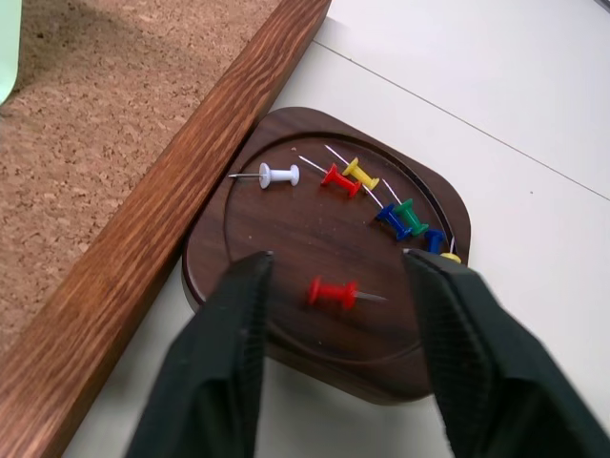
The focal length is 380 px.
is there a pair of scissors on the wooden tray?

no, there aren't any scissors on it.

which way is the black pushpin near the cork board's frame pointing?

that pin is white, and it points left

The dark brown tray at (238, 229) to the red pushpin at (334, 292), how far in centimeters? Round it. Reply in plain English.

It comes to 4cm.

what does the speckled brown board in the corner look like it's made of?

it looks like it's made of cork.

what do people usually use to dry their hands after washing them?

a towel

